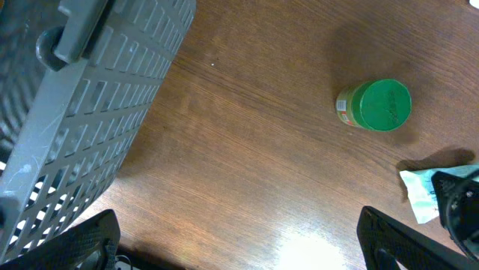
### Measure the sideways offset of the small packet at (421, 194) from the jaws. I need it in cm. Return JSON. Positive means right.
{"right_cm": 29.1}

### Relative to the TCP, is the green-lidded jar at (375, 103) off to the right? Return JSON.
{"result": true}

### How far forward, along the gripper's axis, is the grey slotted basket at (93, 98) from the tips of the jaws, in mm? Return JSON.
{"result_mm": 106}

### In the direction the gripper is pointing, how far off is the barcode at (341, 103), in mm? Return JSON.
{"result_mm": 273}

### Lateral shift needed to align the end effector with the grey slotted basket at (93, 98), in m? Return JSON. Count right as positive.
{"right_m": -0.111}

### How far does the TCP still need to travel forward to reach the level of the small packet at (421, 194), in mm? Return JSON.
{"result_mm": 236}

